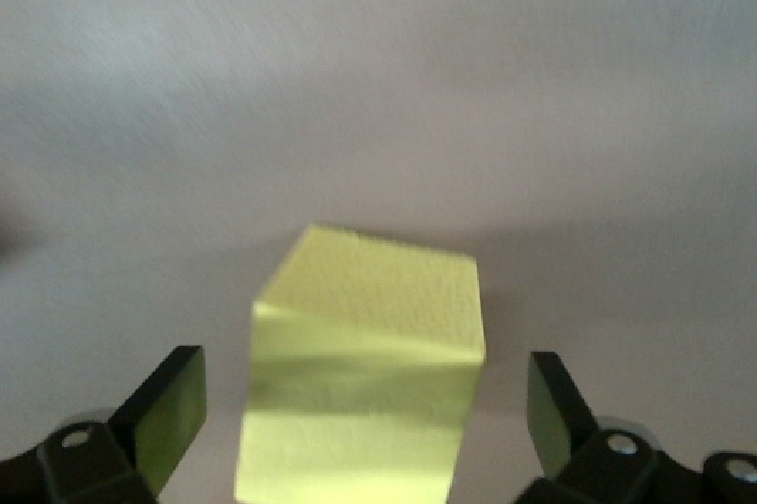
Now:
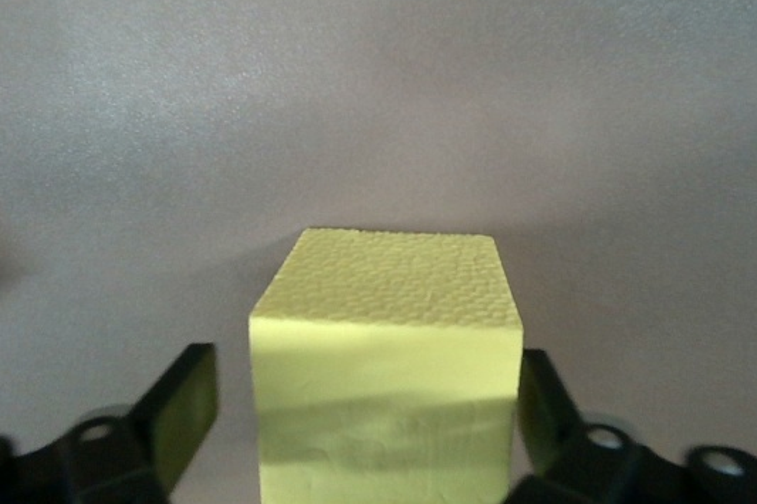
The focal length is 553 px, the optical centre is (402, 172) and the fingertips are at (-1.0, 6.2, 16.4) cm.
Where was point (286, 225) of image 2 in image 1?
[289, 217]
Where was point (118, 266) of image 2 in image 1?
[124, 244]
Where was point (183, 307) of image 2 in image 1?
[185, 290]
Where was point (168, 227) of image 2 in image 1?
[174, 212]
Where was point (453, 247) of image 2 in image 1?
[439, 264]
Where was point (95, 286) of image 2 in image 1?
[101, 260]
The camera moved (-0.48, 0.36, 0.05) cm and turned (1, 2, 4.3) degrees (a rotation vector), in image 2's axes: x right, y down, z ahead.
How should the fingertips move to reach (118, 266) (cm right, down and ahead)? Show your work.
Same point in image 1: (124, 244)
Lens distortion: small
Without the rotation = (124, 244) rotated by (-1, -2, -4.3) degrees = (105, 277)
Shift in x = 105 − 118 = -13 px
Pixels from centre = 105 − 402 = -297 px
Depth = (focal length × move right − pixels from centre × move ahead) / shift = (553 × (-0.48) − (-297) × 0.05) / (-13) = (-265.44 − (-14.85)) / (-13) = -250.59 / (-13) = 19.3 cm
Right of the camera = (x − centre x) × depth / focal length = (118 − 402) × 19.3 / 553 = -9.9 cm
Down from the camera = (y − centre y) × depth / focal length = (266 − 172) × 19.3 / 553 = 3.3 cm
From the fingertips = (right, down, depth) − fingertips = (-9.9, 3.3, 19.3) − (-1.0, 6.2, 16.4) = (-8.9, -2.9, 2.9) cm
Between the fingers? no
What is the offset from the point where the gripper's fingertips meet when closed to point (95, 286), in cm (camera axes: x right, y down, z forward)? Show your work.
Same point in image 1: (101, 260)
Lens distortion: small
Without the rotation = (101, 260) rotated by (-1, -2, -4.3) degrees = (82, 295)
Shift in x = 82 − 95 = -13 px
Pixels from centre = 82 − 402 = -320 px
Depth = (focal length × move right − pixels from centre × move ahead) / shift = (553 × (-0.48) − (-320) × 0.05) / (-13) = (-265.44 − (-16)) / (-13) = -249.44 / (-13) = 19.2 cm
Right of the camera = (x − centre x) × depth / focal length = (95 − 402) × 19.2 / 553 = -10.7 cm
Down from the camera = (y − centre y) × depth / focal length = (286 − 172) × 19.2 / 553 = 4.0 cm
From the fingertips = (right, down, depth) − fingertips = (-10.7, 4.0, 19.2) − (-1.0, 6.2, 16.4) = (-9.7, -2.2, 2.8) cm
Between the fingers? no
